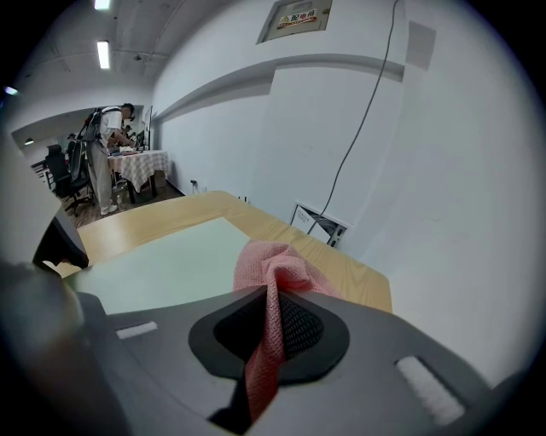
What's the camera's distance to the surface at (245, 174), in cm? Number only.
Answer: 96.3
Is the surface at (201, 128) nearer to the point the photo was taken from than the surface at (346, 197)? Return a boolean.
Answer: False
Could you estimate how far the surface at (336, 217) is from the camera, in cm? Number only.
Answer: 59.0
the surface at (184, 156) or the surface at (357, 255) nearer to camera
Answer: surface at (357, 255)
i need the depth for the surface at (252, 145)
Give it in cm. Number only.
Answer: 83.7
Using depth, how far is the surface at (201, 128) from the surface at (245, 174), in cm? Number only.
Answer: 87.9
